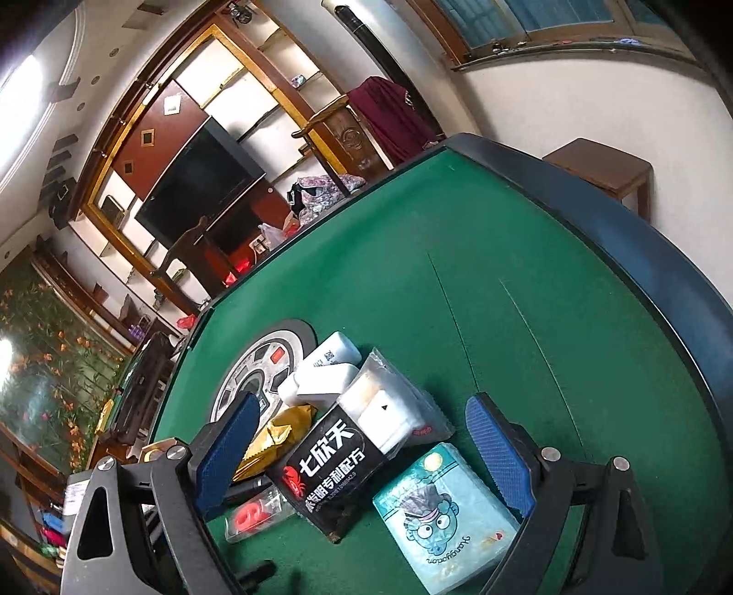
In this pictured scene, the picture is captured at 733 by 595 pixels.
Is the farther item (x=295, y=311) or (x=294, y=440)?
(x=295, y=311)

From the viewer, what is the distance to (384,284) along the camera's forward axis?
0.310m

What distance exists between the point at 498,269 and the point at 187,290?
10.351ft

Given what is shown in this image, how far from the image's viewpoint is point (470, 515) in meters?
0.103

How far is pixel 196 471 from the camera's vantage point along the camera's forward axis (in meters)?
0.062

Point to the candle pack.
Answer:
[252,513]

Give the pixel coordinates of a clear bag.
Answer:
(390, 408)

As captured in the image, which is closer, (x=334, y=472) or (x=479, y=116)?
(x=334, y=472)

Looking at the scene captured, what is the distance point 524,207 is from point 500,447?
0.871 feet

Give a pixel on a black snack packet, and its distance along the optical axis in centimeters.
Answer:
(330, 472), 14.8 centimeters

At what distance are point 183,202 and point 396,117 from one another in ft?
6.325

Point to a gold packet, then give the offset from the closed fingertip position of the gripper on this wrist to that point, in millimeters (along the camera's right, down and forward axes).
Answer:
(275, 440), offset (-60, 48, 44)

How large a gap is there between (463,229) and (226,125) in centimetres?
226.4

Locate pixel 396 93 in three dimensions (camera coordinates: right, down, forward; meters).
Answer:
(0.130, -0.854, 0.826)

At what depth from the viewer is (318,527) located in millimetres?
155

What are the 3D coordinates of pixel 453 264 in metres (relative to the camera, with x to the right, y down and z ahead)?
(0.089, -0.051, 0.262)

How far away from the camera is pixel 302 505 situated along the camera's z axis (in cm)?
16.0

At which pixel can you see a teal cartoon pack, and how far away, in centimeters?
(445,513), 11.1 centimeters

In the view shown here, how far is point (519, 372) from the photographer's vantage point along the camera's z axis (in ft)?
0.520

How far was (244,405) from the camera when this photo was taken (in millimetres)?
97

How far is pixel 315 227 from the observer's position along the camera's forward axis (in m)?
0.603

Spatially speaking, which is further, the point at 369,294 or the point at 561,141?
the point at 561,141
